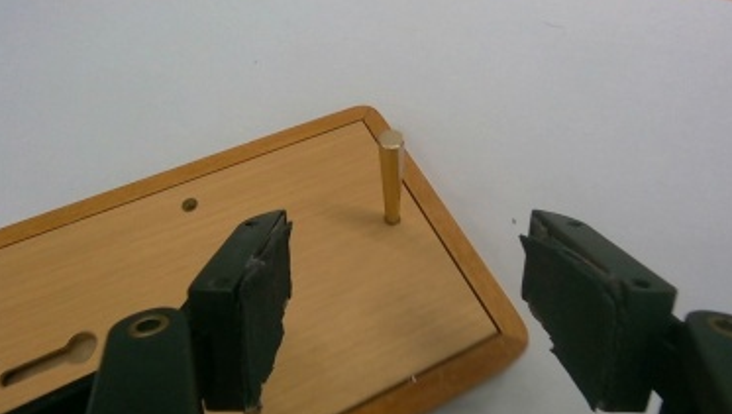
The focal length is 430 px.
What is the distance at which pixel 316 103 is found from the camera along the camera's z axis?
0.221m

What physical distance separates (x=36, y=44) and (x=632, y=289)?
320 mm

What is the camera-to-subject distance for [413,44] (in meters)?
0.247

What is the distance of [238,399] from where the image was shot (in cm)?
7.1

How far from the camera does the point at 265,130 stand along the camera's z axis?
21.2 cm

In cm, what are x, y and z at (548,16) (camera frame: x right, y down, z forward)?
(11.1, -11.6, 25.9)

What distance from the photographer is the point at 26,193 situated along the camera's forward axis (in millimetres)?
196

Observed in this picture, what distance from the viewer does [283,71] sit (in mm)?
235

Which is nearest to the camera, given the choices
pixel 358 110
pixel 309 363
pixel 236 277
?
pixel 236 277

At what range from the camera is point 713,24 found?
0.822 feet

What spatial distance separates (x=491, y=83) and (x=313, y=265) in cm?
14.4

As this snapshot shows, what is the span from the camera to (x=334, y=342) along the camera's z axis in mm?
133

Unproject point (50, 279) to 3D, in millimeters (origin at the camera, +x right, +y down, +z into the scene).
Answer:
(-109, 25, 147)

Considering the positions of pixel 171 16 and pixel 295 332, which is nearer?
pixel 295 332

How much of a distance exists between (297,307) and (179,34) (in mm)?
200

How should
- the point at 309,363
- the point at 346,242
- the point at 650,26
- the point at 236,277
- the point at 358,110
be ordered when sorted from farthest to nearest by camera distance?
the point at 650,26
the point at 358,110
the point at 346,242
the point at 309,363
the point at 236,277

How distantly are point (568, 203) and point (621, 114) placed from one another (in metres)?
0.066

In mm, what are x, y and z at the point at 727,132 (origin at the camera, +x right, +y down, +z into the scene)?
(176, -36, 204)

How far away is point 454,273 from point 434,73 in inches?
5.10

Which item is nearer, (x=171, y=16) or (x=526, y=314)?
(x=526, y=314)

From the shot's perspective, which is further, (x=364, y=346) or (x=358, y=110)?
(x=358, y=110)

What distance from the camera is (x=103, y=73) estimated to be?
0.785 ft
